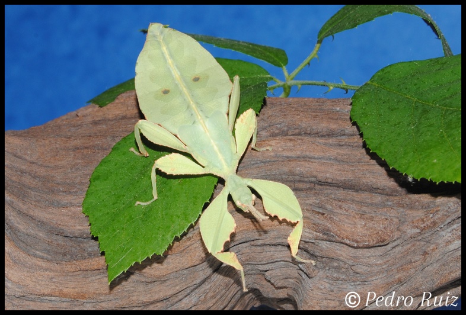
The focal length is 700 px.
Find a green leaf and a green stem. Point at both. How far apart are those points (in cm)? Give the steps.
Green leaf: at (139, 221), depth: about 23.9 cm
Green stem: at (311, 83), depth: about 28.6 cm
Difference in the image plane: about 8.2 cm
Depth difference = 28.6 - 23.9 = 4.7 cm
Distance = sqrt(difference in the image plane^2 + depth difference^2) = sqrt(8.2^2 + 4.7^2) = 9.5 cm
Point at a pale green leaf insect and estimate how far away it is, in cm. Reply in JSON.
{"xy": [203, 134], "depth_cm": 25.6}
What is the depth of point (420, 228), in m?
0.241
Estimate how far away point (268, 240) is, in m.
0.255
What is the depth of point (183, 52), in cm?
26.2
